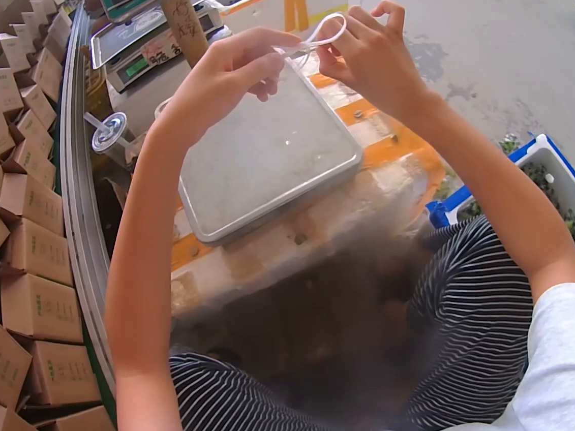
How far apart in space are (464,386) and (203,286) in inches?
16.79

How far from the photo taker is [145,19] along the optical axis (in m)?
0.589

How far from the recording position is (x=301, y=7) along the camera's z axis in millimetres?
841

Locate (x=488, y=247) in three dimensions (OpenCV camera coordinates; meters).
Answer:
(0.218, 0.036, 0.289)

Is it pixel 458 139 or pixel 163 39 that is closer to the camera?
pixel 458 139

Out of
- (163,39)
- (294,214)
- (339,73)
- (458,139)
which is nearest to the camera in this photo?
(458,139)

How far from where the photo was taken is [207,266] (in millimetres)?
515

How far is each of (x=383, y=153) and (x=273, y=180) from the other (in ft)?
0.711

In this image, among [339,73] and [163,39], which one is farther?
[163,39]

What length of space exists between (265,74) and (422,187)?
399 millimetres

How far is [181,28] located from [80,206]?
0.394m

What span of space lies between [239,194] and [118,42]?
1.654 ft

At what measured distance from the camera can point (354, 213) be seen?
523mm

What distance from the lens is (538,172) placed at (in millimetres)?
500

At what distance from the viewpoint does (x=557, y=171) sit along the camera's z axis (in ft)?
1.554

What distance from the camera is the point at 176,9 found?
1.515 ft

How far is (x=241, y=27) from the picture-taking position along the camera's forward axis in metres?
0.824

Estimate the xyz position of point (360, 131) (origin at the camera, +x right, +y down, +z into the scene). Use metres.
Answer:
(0.136, -0.159, 0.566)

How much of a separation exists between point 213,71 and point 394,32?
17.8cm

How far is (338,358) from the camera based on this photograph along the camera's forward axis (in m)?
0.490

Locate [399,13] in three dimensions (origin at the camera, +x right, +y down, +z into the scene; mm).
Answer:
(103, -197, 242)

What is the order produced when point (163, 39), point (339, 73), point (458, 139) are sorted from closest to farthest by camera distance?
point (458, 139)
point (339, 73)
point (163, 39)
